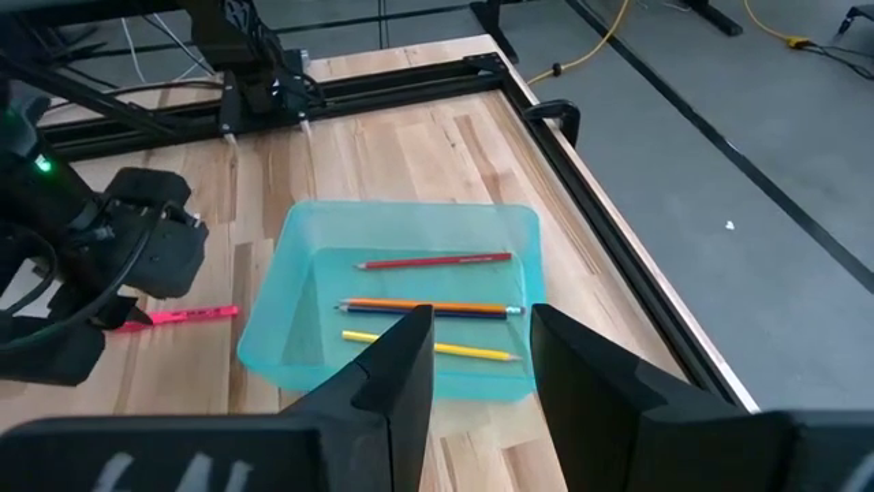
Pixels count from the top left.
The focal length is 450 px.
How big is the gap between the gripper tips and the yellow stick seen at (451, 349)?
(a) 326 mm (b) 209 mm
a
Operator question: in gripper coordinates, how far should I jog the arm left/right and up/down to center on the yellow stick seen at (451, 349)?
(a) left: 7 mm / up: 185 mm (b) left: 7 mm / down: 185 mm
b
